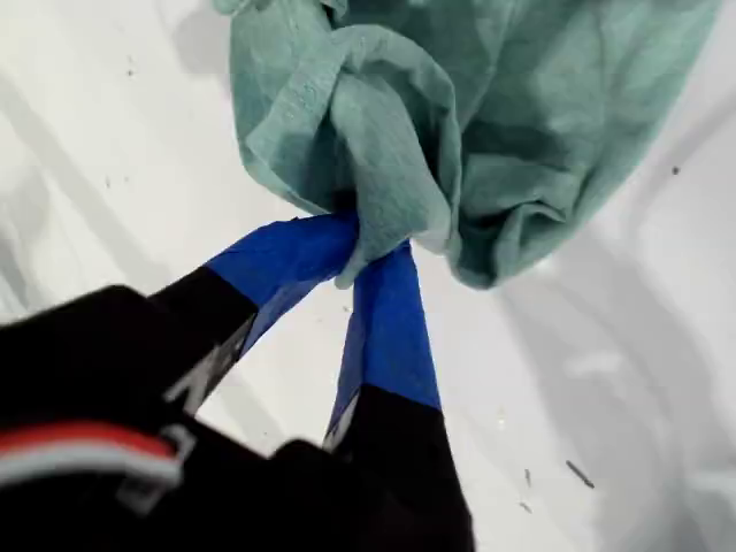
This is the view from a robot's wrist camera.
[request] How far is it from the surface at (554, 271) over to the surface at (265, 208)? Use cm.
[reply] 18.6 cm
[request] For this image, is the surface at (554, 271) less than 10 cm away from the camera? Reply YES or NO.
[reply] NO
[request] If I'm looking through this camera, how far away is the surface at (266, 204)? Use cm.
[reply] 35.2 cm
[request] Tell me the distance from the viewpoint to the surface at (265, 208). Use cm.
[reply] 35.4 cm
